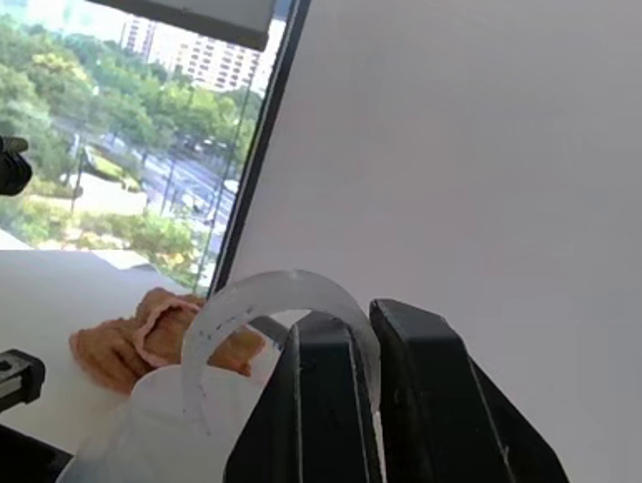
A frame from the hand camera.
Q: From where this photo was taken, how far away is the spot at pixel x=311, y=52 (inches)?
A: It's roughly 34.0 in from the lens.
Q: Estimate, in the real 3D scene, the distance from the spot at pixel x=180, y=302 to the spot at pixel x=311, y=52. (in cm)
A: Straight line: 41.3 cm.
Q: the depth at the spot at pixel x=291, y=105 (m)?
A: That's 0.880 m.
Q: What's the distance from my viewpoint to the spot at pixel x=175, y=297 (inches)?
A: Around 23.5 in.
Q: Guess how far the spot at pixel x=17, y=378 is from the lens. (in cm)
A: It's roughly 15.4 cm from the lens.
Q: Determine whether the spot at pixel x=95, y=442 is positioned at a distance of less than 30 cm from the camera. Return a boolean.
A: True
